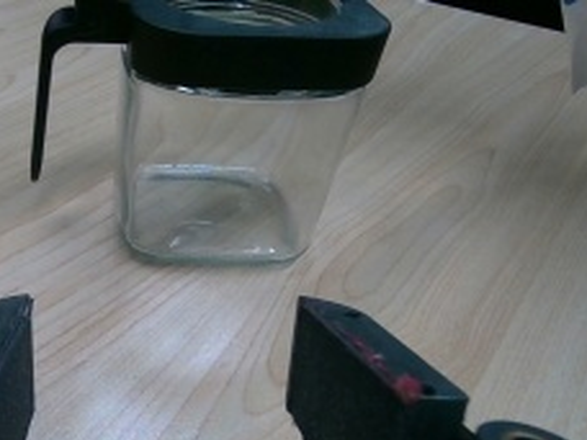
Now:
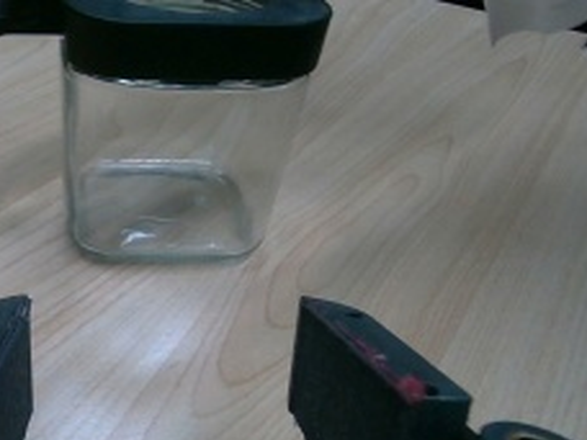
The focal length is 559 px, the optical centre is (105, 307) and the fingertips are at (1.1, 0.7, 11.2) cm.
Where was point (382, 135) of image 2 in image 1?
[424, 145]
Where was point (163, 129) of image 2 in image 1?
[210, 137]
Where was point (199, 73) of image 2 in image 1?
[257, 83]
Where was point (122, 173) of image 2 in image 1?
[168, 178]
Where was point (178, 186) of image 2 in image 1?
[225, 192]
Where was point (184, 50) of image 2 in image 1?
[243, 60]
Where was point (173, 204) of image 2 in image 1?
[220, 209]
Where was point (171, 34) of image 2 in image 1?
[231, 46]
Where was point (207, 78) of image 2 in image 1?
[265, 88]
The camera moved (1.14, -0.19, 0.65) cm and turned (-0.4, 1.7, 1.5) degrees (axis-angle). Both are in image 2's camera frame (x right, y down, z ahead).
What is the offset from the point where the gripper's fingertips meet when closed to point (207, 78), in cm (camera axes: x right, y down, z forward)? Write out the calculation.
Match in image 1: (265, 88)
Lens distortion: small
Without the rotation = (265, 88) rotated by (0.4, -1.7, -1.5) degrees = (242, 81)
Shift in x = 242 − 207 = 35 px
Pixels from centre = 242 − 105 = 137 px
Depth = (focal length × move right − pixels from centre × move ahead) / shift = (559 × 1.14 − 137 × 0.65) / 35 = (637.26 − 89.05) / 35 = 548.21 / 35 = 15.7 cm
Right of the camera = (x − centre x) × depth / focal length = (207 − 105) × 15.7 / 559 = 2.9 cm
Down from the camera = (y − centre y) × depth / focal length = (78 − 307) × 15.7 / 559 = -6.4 cm
From the fingertips = (right, down, depth) − fingertips = (2.9, -6.4, 15.7) − (1.1, 0.7, 11.2) = (1.8, -7.1, 4.5) cm
Between the fingers? no
